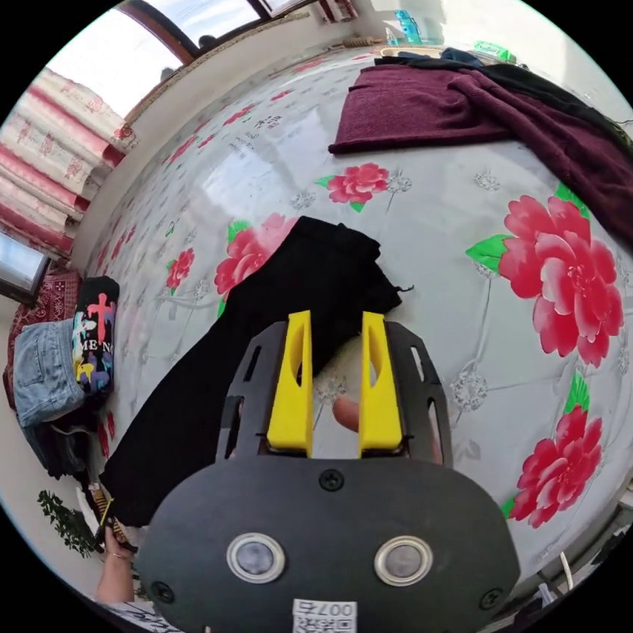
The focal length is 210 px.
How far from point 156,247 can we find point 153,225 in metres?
0.18

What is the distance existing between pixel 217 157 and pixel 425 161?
629 millimetres

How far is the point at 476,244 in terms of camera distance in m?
0.19

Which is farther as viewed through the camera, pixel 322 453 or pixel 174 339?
pixel 174 339

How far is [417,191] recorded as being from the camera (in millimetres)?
235

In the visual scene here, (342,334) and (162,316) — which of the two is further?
(162,316)

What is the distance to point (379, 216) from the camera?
9.68 inches

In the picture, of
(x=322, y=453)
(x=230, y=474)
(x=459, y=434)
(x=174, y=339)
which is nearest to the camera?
(x=230, y=474)

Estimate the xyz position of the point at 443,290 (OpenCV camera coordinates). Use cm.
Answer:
(13.4, -2.8, 19.5)

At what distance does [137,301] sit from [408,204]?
0.67 m

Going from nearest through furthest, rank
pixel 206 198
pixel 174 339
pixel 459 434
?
1. pixel 459 434
2. pixel 174 339
3. pixel 206 198

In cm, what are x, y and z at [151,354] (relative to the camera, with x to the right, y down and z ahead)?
(-35.5, 8.1, 36.3)

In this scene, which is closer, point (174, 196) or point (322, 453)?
point (322, 453)

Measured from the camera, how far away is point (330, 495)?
40 millimetres

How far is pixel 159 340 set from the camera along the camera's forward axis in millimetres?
359

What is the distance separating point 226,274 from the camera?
1.056 feet

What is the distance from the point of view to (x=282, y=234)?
11.72 inches

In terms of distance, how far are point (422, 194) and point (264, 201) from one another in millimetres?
263

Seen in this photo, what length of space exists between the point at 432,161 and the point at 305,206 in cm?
21.3

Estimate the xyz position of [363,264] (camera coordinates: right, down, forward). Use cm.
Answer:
(4.9, -5.4, 21.1)

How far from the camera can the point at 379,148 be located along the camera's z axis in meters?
0.28

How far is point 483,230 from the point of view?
0.19 meters

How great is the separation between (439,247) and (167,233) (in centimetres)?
65.0
